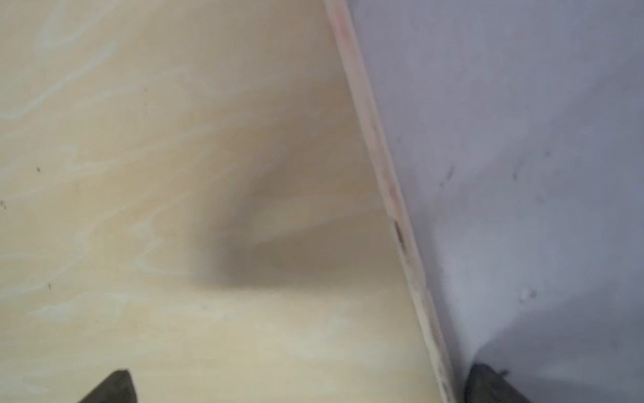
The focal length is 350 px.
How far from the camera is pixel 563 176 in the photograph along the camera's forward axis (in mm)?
80

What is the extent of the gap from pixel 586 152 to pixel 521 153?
0.012 metres

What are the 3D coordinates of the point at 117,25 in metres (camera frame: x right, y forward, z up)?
(-0.067, 0.107, 0.054)

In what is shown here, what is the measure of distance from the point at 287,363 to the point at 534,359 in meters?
0.072

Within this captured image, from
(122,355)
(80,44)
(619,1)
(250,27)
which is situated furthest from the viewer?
(122,355)

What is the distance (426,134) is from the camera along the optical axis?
87 millimetres

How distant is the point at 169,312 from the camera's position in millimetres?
132

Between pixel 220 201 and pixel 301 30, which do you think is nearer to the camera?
pixel 301 30

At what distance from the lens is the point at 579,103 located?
75 mm

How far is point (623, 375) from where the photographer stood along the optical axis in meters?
0.088

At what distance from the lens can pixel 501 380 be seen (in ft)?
0.295

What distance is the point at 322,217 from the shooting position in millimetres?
100

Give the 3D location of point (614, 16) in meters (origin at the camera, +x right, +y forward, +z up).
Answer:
(0.055, 0.069, 0.033)

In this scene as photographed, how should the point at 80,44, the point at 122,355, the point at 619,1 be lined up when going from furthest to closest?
the point at 122,355 > the point at 80,44 > the point at 619,1

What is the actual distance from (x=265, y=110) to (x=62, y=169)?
0.096 metres

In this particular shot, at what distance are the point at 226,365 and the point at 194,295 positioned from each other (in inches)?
1.10

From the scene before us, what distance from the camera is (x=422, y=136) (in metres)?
0.088

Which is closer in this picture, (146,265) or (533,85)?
(533,85)

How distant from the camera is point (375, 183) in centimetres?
9.2

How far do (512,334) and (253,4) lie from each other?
10.5 centimetres

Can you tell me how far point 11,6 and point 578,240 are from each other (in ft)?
0.650

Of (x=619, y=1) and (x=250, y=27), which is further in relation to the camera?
(x=250, y=27)

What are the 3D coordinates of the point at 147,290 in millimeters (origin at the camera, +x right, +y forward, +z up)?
(-69, 134, -33)
